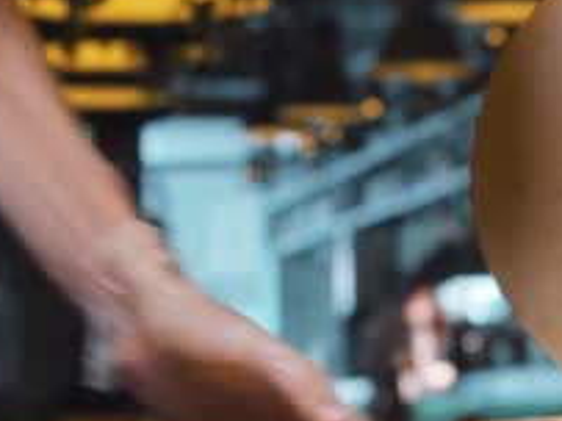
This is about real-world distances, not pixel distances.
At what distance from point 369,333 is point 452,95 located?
190 inches

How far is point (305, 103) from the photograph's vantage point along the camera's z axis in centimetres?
1061

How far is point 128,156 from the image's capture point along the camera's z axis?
14.7ft

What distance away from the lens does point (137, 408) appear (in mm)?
4569

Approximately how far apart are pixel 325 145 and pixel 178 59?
960 centimetres

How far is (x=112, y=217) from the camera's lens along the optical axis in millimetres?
1364

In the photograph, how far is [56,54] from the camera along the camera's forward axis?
5.32m

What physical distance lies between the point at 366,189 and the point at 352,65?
1.28m

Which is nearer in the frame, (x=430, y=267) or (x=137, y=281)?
(x=137, y=281)

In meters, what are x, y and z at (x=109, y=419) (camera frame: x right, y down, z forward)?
(-0.31, 0.38, 4.38)

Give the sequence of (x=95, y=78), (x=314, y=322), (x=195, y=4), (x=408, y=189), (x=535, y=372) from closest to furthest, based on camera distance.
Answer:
(x=195, y=4)
(x=95, y=78)
(x=535, y=372)
(x=408, y=189)
(x=314, y=322)

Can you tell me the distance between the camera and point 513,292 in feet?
4.84

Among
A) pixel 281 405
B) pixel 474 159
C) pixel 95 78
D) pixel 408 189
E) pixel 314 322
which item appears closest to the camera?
pixel 281 405

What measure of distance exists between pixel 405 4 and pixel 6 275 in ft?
15.3

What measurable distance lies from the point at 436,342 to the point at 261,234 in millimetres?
19052

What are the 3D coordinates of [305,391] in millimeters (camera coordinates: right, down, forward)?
(13, 95, 1252)

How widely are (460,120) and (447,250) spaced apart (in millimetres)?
1591

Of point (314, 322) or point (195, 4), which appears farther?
point (314, 322)

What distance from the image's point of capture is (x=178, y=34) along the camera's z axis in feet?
17.0

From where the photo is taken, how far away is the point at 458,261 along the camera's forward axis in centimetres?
1437

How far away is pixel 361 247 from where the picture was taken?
22395mm

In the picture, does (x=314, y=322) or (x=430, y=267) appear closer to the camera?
(x=430, y=267)

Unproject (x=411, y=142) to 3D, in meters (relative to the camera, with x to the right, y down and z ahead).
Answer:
(1.02, -0.53, 18.81)
